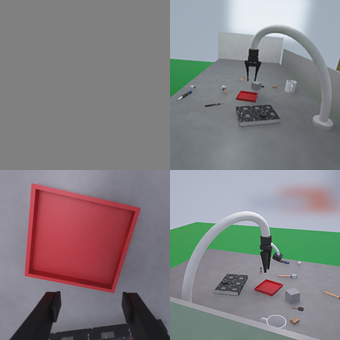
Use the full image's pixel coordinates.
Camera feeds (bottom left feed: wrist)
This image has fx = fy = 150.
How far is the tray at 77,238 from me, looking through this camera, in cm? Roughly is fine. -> 19 cm.
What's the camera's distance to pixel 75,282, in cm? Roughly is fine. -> 20 cm.
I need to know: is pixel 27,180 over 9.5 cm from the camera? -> Yep.
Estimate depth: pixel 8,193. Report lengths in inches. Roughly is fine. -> 7 in.
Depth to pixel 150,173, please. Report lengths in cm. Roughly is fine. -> 17 cm.
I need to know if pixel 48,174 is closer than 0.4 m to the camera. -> Yep.
